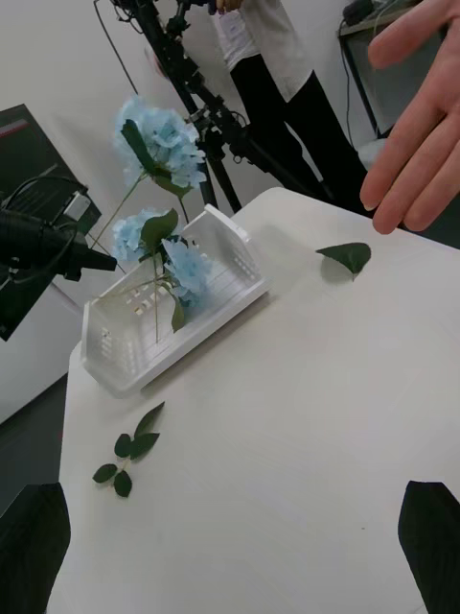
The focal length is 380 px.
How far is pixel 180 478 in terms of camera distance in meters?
0.51

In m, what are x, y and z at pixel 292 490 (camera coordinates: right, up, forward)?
(0.074, -0.200, 0.411)

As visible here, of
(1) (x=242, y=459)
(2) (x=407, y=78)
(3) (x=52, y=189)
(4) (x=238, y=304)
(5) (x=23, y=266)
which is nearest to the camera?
(1) (x=242, y=459)

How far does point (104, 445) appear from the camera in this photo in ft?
2.17

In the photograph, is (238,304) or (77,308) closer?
(238,304)

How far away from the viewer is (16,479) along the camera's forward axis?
7.258 ft

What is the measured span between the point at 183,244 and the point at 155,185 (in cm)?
176.9

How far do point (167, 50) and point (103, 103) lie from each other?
1.35 m

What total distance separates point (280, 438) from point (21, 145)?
1985 mm

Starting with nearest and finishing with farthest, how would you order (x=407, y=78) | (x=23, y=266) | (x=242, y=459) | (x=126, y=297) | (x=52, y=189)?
(x=242, y=459)
(x=23, y=266)
(x=126, y=297)
(x=52, y=189)
(x=407, y=78)

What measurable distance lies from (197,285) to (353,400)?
391mm

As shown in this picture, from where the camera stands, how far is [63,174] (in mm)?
2038

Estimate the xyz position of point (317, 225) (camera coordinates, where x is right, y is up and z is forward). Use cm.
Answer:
(18.7, 16.7, 76.2)

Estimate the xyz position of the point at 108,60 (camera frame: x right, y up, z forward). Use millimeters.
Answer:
(-618, 1315, 1980)

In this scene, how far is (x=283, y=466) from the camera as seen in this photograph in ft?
1.44

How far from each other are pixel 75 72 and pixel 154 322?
1.80m

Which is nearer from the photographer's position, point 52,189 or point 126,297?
point 126,297

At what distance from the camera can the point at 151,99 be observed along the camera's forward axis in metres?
2.11

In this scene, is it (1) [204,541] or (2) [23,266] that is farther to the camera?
(2) [23,266]

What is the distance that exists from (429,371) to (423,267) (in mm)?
178

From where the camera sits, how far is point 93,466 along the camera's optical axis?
0.64 metres

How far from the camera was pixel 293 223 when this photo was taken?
0.83m

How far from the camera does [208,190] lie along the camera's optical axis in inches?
44.99
